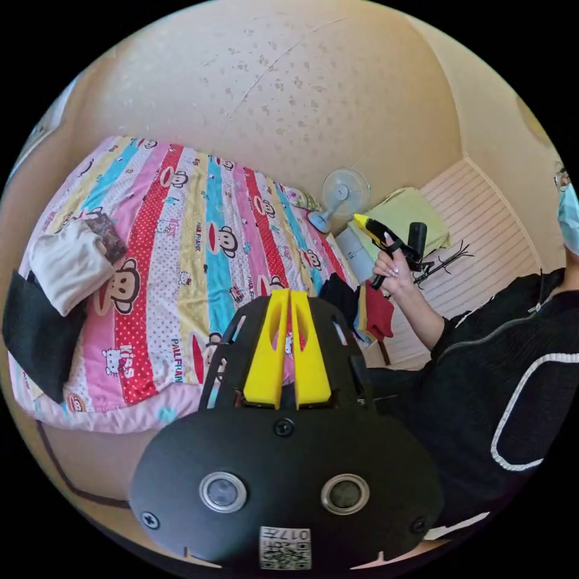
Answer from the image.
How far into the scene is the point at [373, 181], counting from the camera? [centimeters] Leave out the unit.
183.9
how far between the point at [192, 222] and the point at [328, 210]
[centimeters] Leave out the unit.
149.5
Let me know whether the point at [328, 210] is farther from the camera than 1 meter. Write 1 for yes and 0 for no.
1
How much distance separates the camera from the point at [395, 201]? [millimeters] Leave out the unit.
2120
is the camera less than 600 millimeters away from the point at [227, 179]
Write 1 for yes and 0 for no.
0
